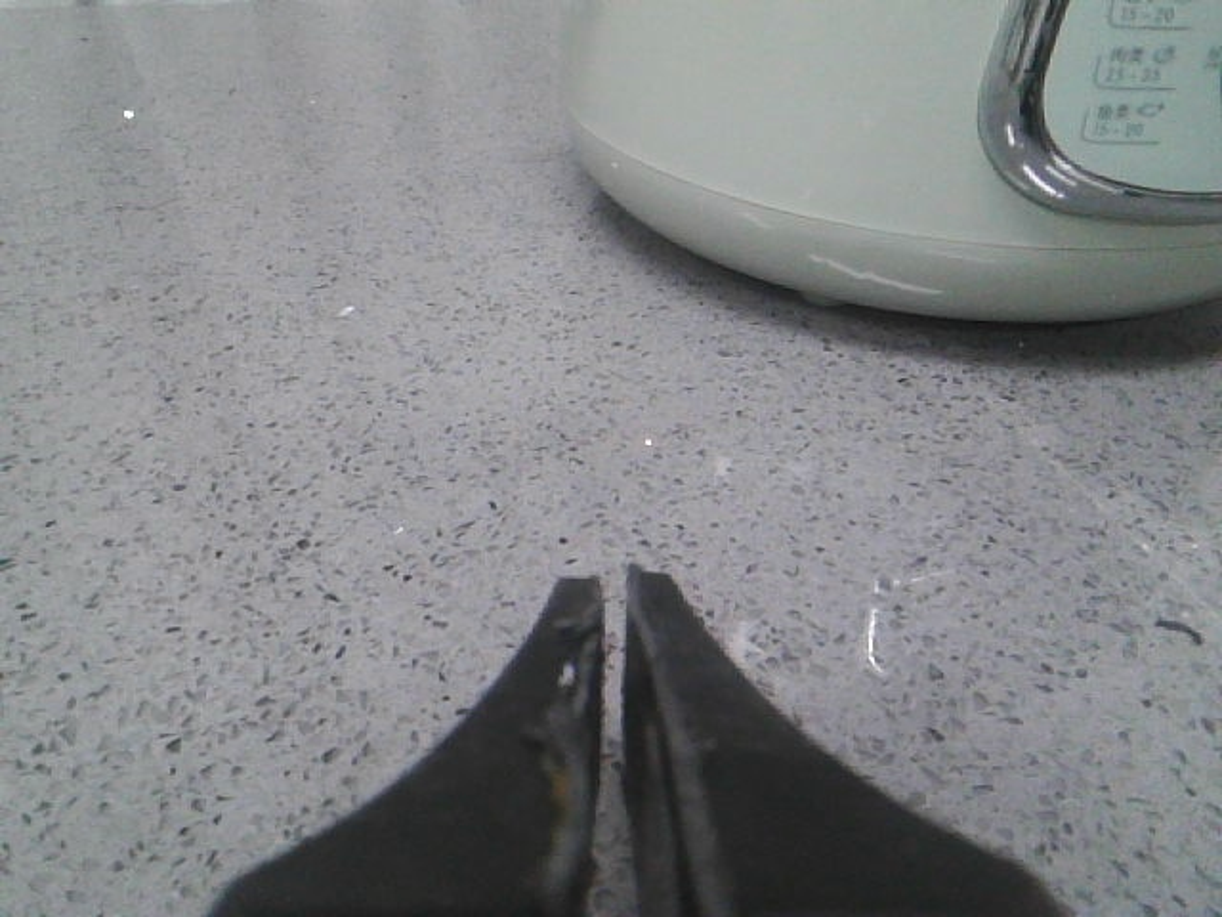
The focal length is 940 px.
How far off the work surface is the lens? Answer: 13.3 centimeters
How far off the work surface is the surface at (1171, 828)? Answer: 0.0 centimeters
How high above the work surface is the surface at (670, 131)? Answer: 5.3 centimeters
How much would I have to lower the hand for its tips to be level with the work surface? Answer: 3.9 centimeters
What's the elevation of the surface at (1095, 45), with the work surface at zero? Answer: 8.7 centimeters
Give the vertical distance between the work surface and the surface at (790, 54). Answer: 7.8 centimeters
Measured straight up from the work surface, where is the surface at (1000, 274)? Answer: 3.3 centimeters
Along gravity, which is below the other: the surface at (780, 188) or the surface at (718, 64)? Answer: The surface at (780, 188)
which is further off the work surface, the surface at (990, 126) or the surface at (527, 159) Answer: The surface at (990, 126)
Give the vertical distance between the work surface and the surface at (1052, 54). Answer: 8.5 centimeters
